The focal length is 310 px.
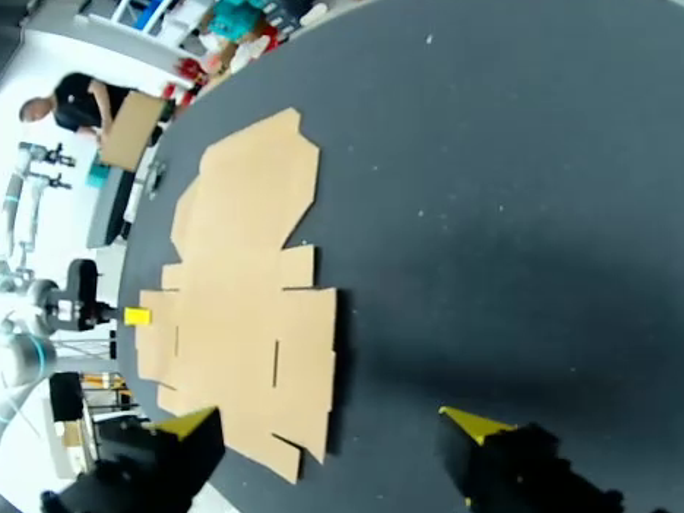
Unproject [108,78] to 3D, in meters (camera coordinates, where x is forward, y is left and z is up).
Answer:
(2.255, 2.540, 2.149)

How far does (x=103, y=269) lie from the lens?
2.140 m

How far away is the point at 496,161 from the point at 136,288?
27.40 inches

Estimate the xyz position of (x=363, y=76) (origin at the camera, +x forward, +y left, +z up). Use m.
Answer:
(0.287, -0.024, 0.193)

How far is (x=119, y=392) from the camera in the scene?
6.066ft

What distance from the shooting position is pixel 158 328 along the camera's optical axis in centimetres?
44.3

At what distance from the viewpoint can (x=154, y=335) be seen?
0.451 meters

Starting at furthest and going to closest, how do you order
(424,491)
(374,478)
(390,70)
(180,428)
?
(390,70), (374,478), (424,491), (180,428)

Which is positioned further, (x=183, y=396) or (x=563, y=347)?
(x=183, y=396)

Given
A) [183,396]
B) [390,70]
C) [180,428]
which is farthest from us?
[183,396]

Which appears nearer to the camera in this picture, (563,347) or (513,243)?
(563,347)

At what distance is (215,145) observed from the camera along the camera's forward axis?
0.448m

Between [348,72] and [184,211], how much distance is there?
34.1 centimetres

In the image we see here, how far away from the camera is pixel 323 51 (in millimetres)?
343

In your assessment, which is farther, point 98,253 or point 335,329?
point 98,253

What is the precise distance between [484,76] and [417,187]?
0.121m

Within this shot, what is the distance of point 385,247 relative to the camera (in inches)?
8.95

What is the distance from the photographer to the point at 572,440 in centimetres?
11.8

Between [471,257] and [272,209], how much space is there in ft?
0.684

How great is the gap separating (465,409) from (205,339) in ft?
1.006

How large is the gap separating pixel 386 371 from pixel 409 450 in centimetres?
6.0

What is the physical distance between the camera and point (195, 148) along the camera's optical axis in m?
0.516

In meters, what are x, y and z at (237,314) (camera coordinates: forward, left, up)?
(0.313, 0.113, -0.062)
